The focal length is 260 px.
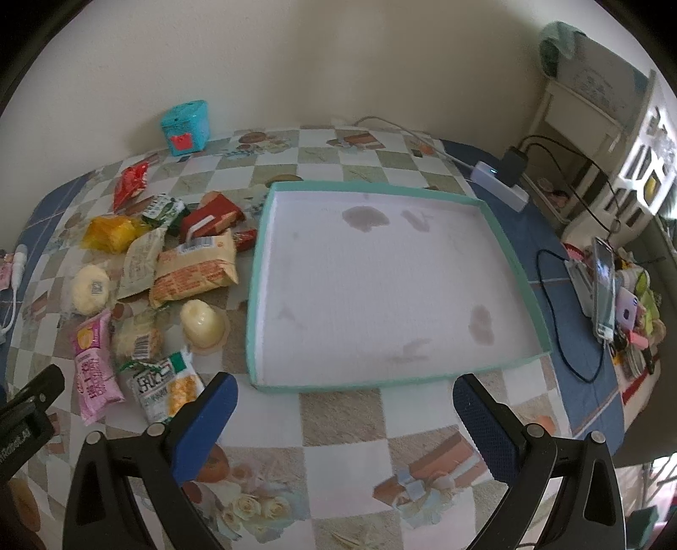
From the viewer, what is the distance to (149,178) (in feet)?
1.06

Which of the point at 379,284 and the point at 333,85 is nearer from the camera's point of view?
the point at 379,284

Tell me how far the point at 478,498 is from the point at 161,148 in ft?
2.36

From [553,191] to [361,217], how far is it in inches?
24.49

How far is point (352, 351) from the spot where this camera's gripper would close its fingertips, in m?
0.09

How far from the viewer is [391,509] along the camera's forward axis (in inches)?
5.85

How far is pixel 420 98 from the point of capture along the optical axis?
1.300 feet

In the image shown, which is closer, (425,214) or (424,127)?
(425,214)

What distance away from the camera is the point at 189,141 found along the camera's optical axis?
0.34 m

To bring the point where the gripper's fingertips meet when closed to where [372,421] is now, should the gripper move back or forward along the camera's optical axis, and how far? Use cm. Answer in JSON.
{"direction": "forward", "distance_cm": 6.1}

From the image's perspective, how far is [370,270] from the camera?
0.857 ft

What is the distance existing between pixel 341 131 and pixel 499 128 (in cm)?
39.5

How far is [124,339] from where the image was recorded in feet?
0.53

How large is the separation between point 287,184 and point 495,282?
0.898 ft

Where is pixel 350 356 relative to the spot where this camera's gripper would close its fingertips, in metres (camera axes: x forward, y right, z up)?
(0.085, 0.005, -0.012)

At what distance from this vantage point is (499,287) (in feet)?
0.89

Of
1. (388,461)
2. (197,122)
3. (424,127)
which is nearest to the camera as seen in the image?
(388,461)

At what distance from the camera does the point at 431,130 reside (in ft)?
1.52

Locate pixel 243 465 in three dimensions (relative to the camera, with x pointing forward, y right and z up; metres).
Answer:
(0.159, -0.076, -0.128)

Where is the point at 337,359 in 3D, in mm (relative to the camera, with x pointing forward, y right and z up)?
(212, -4, -51)

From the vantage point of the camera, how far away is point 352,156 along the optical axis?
379mm

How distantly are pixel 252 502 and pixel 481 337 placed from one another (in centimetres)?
25.5

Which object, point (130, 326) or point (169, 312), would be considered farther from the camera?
point (169, 312)

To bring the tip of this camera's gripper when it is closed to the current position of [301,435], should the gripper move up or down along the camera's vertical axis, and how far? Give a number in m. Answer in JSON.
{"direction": "down", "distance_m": 0.069}

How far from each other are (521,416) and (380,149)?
44.7 centimetres

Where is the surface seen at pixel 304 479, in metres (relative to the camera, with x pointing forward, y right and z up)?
(0.160, -0.029, -0.136)

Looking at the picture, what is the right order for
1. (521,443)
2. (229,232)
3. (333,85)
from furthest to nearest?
(333,85) → (229,232) → (521,443)
